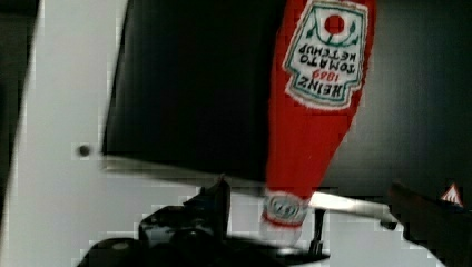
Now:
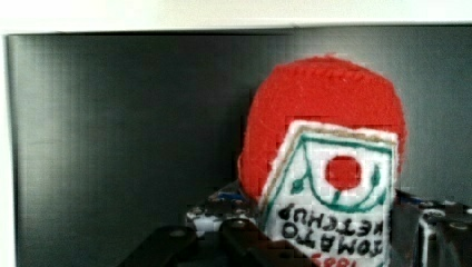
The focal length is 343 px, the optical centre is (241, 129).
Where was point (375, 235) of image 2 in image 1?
moved
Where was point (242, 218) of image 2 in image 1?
on the gripper
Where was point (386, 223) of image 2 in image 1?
moved
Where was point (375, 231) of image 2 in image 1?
moved
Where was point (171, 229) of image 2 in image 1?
on the gripper
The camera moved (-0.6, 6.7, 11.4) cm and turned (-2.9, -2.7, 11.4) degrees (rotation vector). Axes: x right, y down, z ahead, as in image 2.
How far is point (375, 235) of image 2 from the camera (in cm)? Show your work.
In image 1: it moved, so can't triangulate
Estimated depth ≈ 13.3 cm
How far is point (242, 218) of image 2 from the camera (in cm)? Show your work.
In image 1: it moves with the camera, so can't triangulate
Estimated depth ≈ 11.4 cm
